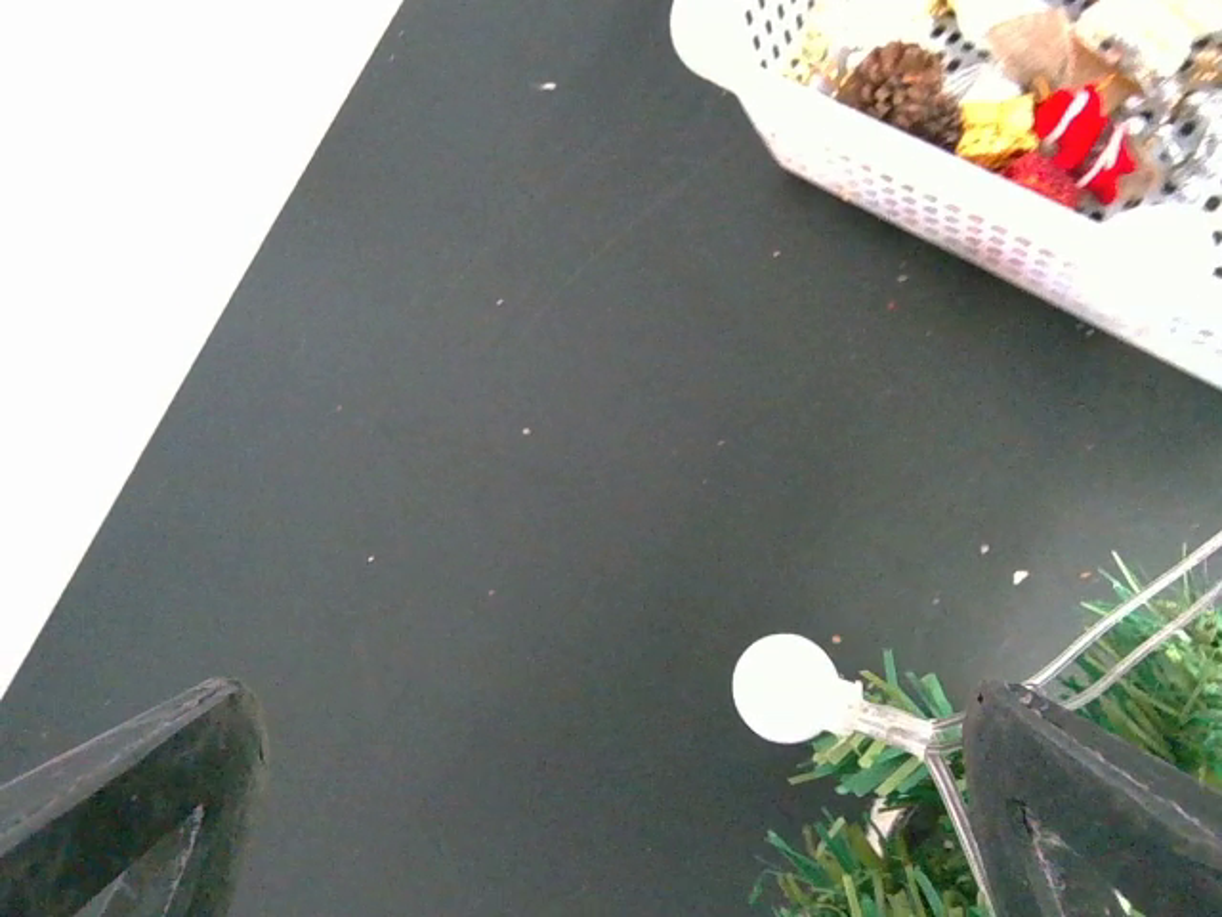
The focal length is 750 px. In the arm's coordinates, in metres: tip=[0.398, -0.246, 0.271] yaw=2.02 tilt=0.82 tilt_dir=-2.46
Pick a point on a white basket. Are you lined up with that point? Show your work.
White basket: at (1135, 276)
Spot straight below the gripper: (763, 731)
Gap right in the picture ≈ 0.139 m
Gap up in the picture ≈ 0.143 m
Picture right, in the arm's axes = (cos(yaw), sin(yaw)) = (cos(2.02), sin(2.02)) = (-0.434, 0.901)
Picture up, in the arm's axes = (-sin(yaw), cos(yaw)) = (-0.901, -0.434)
Move = gap right × picture right + gap up × picture up = 0.139 × (-0.434, 0.901) + 0.143 × (-0.901, -0.434) = (-0.189, 0.063) m
New position = tip + move = (0.398, -0.246) + (-0.189, 0.063) = (0.209, -0.183) m
Length of the move = √((-0.189)² + 0.063²) = 0.199 m
Lined up (within 0.02 m)? 0.199 ≥ 0.02, so no
